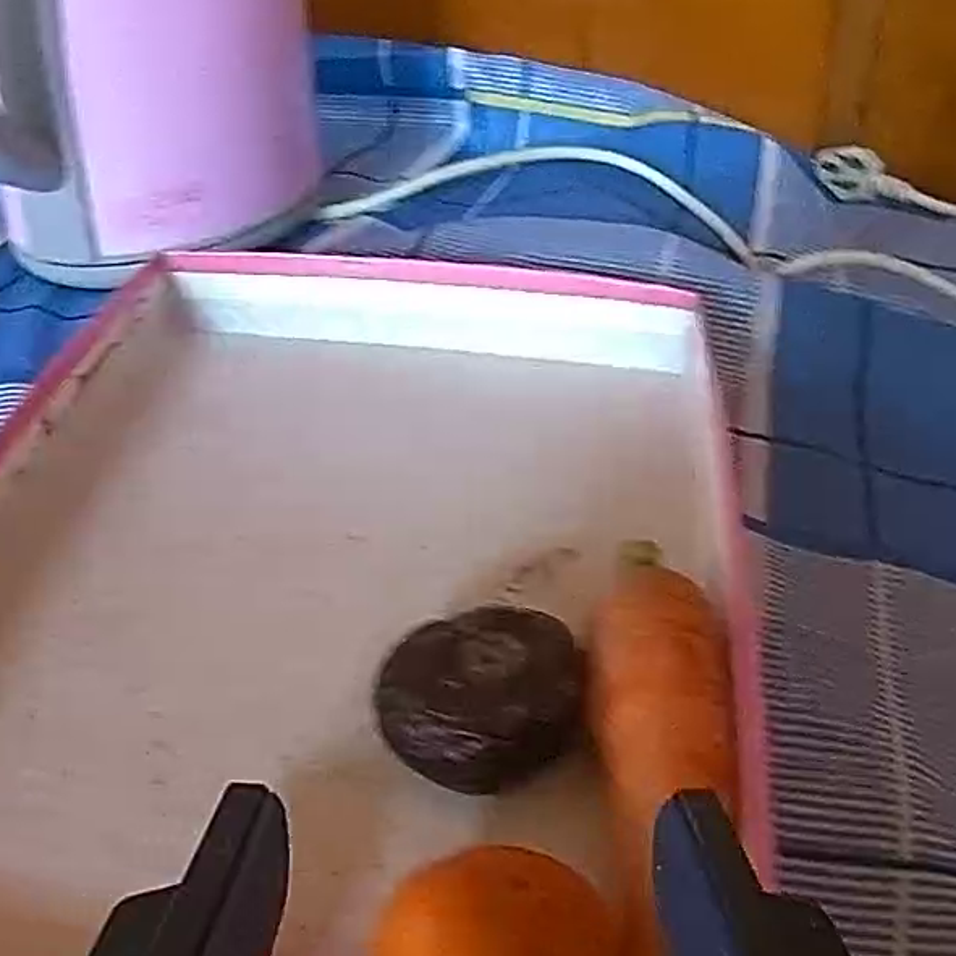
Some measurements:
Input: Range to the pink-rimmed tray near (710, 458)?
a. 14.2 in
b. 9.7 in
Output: b
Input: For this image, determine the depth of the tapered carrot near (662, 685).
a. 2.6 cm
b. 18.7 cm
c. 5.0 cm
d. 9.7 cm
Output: b
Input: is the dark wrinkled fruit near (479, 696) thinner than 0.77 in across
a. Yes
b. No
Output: b
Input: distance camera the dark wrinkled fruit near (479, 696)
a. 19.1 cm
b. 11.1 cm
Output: a
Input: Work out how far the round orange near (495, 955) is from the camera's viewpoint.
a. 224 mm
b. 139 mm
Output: b
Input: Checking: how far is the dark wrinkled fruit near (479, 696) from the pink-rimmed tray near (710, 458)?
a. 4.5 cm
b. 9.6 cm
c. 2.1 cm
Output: b
